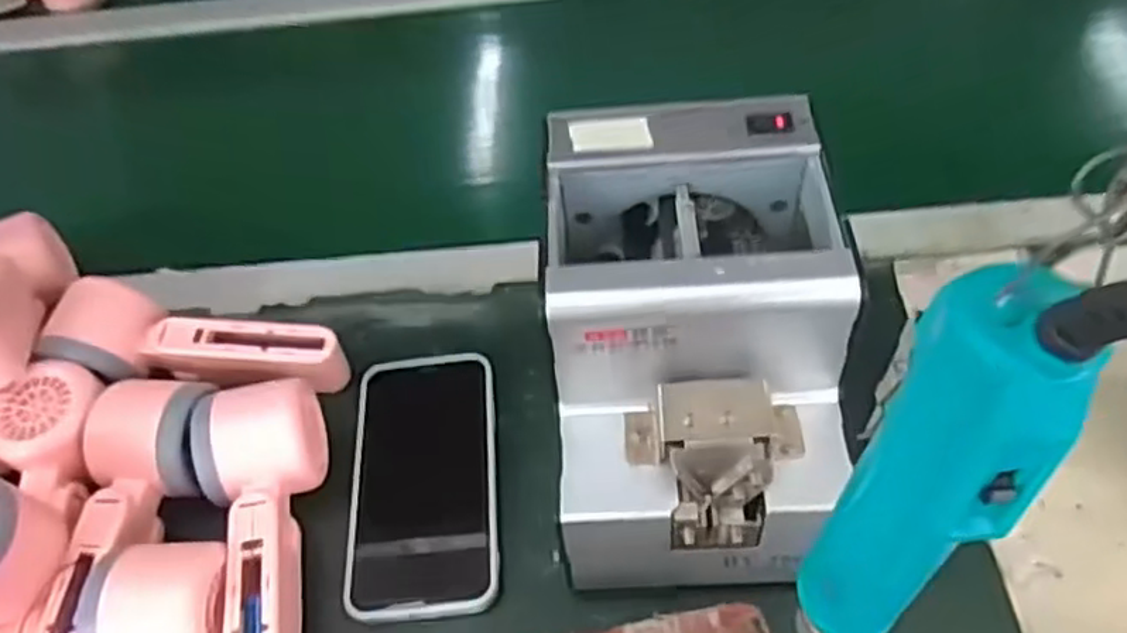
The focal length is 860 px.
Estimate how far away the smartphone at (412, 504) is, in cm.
45.0
